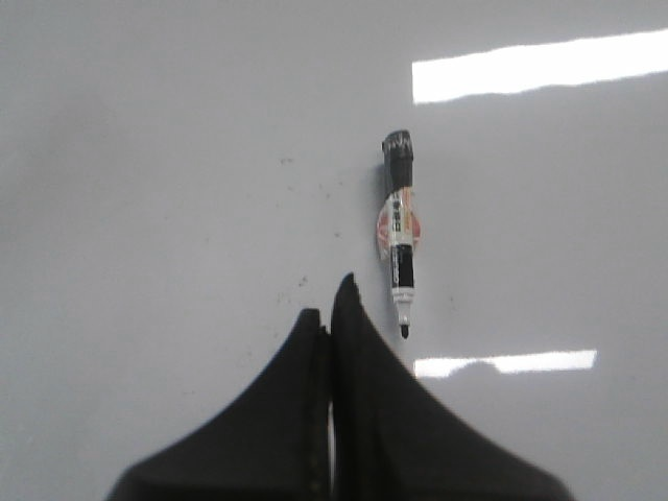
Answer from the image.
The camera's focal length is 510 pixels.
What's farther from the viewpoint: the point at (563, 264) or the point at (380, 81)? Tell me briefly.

Probably the point at (380, 81).

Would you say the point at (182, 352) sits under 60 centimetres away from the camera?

Yes

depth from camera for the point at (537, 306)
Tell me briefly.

Looks like 34.3 centimetres.

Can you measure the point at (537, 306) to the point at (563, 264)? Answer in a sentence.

My estimate is 3.5 centimetres.

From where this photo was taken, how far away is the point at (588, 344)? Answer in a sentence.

The point at (588, 344) sits about 33.2 centimetres away.

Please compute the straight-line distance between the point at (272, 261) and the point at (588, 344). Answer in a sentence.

It's about 21.7 centimetres.

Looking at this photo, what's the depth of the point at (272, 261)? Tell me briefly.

Roughly 36.9 centimetres from the viewpoint.

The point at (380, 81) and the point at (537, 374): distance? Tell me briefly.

roughly 24.0 centimetres

